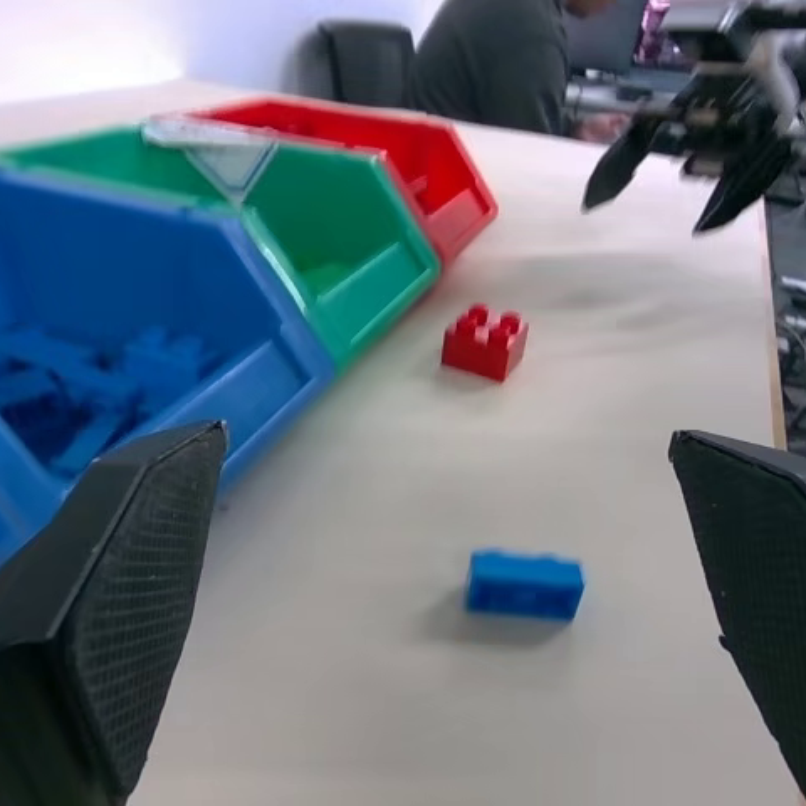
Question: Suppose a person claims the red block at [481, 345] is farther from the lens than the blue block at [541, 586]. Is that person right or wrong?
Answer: right

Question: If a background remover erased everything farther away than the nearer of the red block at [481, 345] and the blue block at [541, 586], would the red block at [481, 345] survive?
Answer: no

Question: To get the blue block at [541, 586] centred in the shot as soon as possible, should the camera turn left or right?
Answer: right

